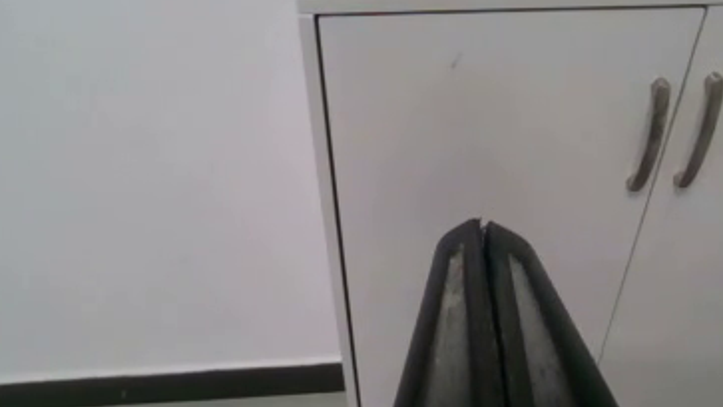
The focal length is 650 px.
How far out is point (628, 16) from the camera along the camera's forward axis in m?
0.461

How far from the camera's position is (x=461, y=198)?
55.5cm

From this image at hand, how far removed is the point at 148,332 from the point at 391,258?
26.35 inches

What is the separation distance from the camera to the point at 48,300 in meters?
1.063

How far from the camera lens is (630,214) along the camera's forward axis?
0.574 m

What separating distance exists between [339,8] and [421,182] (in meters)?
0.156

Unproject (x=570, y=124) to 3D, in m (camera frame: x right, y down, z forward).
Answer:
(0.166, -0.063, 0.514)

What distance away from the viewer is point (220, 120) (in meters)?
0.868

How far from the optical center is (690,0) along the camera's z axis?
453 millimetres

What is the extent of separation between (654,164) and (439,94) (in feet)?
0.664

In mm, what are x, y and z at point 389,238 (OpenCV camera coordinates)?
(24, 31, 579)

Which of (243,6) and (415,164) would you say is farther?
(243,6)

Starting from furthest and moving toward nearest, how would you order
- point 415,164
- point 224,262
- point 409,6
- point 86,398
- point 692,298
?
1. point 86,398
2. point 224,262
3. point 692,298
4. point 415,164
5. point 409,6

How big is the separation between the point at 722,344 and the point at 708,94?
350 mm

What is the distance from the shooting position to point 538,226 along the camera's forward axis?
1.896 feet

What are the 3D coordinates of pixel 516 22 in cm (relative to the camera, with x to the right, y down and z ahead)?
(10.9, -12.6, 46.2)

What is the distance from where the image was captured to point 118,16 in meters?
0.793

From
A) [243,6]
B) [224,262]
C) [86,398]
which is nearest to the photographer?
[243,6]

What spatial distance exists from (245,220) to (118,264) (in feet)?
0.712

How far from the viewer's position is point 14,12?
2.591ft

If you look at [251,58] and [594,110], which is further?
[251,58]

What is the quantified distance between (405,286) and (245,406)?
0.703 m

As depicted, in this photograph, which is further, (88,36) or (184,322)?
(184,322)
